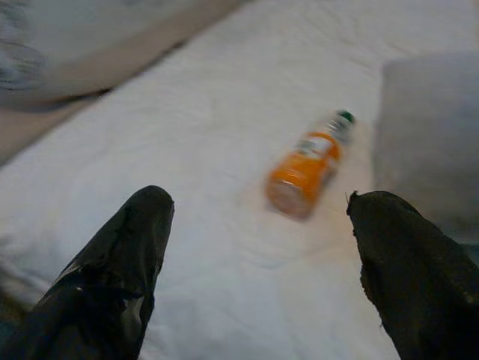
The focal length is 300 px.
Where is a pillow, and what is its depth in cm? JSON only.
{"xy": [426, 144], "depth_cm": 25.3}
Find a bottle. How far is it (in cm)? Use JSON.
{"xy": [295, 184], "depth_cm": 31.9}
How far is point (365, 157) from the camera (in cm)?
40.9
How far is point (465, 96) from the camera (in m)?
0.258
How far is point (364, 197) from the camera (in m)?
0.099
